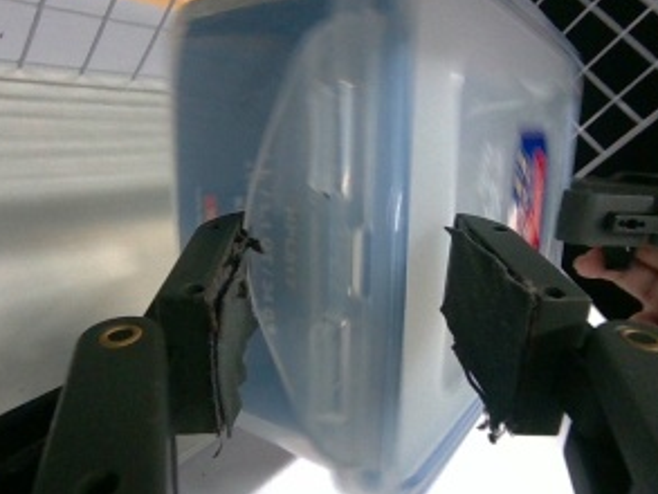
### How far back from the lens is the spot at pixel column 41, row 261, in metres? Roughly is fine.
About 0.14 metres

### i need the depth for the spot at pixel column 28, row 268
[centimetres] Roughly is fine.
About 14 centimetres

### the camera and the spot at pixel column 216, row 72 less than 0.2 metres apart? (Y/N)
Y

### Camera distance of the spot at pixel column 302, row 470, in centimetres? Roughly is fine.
About 17 centimetres

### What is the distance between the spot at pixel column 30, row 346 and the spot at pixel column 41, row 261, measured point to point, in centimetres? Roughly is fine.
About 3 centimetres

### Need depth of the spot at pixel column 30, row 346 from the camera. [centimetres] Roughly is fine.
About 13 centimetres

